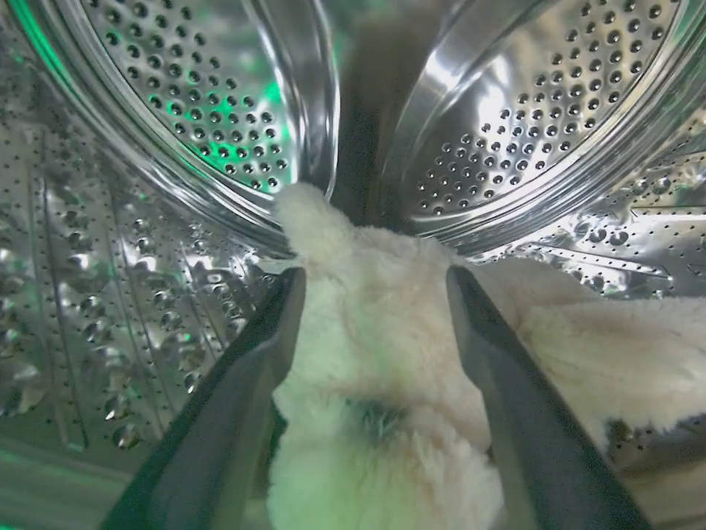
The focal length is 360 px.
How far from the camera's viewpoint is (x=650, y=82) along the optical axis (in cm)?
26.0

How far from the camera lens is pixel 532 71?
0.285 m

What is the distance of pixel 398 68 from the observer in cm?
28.0

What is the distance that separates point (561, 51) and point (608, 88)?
0.166ft

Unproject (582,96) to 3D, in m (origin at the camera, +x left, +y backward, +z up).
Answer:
(-0.193, -0.283, 0.143)

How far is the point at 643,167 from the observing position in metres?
0.277

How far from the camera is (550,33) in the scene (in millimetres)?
265

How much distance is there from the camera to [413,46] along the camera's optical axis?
0.886 ft

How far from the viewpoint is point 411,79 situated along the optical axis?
28.6 cm

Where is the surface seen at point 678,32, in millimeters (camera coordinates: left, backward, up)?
(-246, -238, 177)

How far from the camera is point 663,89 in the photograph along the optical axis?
25.7 centimetres

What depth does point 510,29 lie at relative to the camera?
26.5cm

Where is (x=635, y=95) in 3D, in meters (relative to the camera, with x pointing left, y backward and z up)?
(-0.231, -0.268, 0.140)

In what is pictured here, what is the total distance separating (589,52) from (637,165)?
10.2 centimetres

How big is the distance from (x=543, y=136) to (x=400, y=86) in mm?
135
